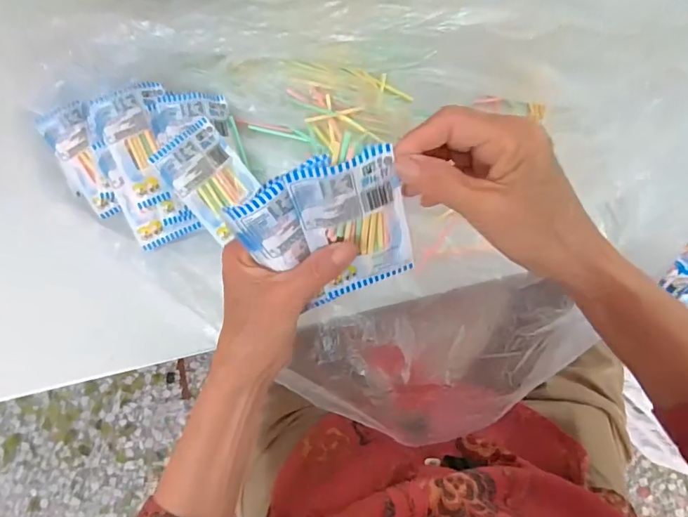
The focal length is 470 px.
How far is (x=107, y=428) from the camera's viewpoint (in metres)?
1.02

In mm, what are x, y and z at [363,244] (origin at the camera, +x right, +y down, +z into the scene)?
(13, -9, 305)

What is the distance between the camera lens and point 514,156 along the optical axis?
24.4 centimetres

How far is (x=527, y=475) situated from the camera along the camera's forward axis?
0.33m

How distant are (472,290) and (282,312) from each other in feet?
0.71

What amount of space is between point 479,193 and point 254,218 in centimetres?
12.8

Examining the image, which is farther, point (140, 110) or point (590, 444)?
point (590, 444)

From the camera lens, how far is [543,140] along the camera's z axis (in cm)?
24.4

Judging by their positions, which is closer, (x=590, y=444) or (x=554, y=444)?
(x=554, y=444)

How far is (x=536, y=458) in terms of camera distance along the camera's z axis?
45.2 cm

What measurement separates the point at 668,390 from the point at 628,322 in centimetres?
6.4

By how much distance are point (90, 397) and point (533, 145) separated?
107.7cm

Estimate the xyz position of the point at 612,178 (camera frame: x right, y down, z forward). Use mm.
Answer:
(248, -74, 433)

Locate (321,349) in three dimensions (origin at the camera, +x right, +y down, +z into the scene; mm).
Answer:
(-20, 79, 407)

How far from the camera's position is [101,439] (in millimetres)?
1013

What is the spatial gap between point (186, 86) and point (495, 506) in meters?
0.42

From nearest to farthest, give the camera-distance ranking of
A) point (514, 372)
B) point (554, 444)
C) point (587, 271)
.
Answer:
point (587, 271), point (514, 372), point (554, 444)

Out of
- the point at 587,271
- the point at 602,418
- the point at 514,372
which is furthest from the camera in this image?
the point at 602,418

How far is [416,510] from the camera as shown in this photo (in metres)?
0.29

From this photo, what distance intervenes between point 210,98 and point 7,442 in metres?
0.98

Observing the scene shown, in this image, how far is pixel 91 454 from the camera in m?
1.01

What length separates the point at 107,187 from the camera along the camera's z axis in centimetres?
41.7
